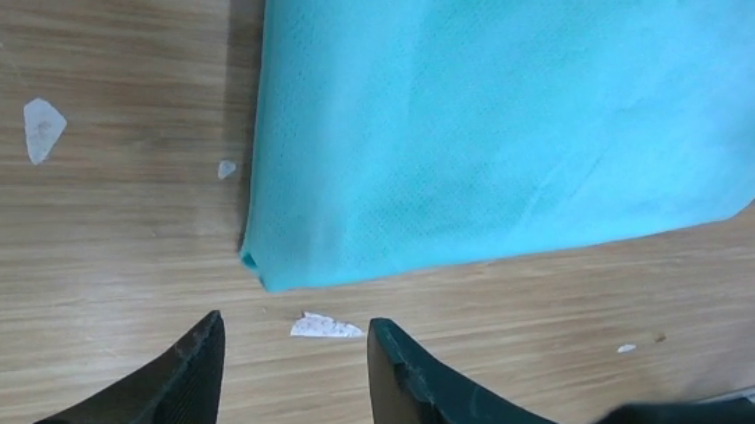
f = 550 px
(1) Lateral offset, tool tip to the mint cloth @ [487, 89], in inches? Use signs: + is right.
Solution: 2.1
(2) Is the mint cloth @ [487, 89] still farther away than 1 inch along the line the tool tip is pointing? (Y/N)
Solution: Y.
